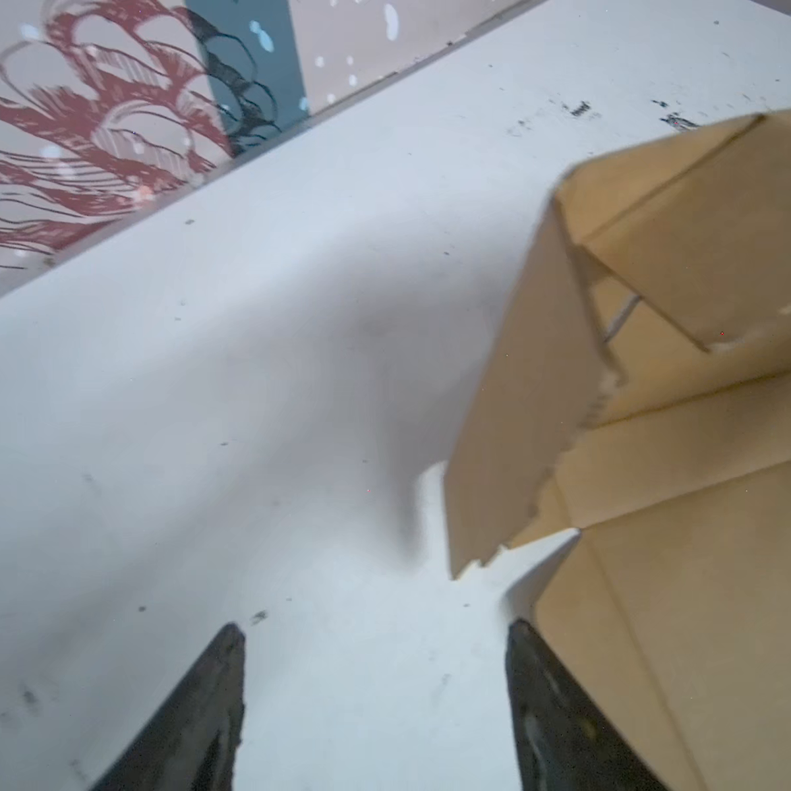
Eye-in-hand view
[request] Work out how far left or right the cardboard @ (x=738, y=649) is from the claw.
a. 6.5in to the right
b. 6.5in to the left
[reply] a
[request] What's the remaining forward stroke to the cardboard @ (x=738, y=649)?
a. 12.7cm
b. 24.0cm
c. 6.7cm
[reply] c
